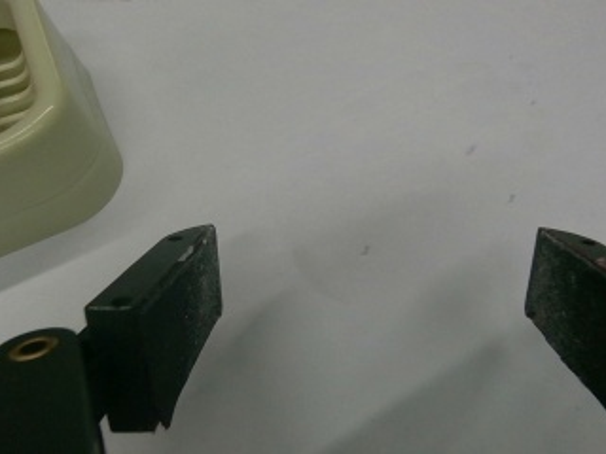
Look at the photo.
the spot at pixel (61, 44) vs the spot at pixel (444, 390) closest ... spot at pixel (444, 390)
the spot at pixel (313, 226) z-depth (cm) ... 12.5
estimated depth of the spot at pixel (19, 174) (cm) ... 11.0
the spot at pixel (235, 218) camera range (cm) ... 12.8
nearer the camera, the spot at pixel (408, 364) or the spot at pixel (97, 207) ... spot at pixel (408, 364)
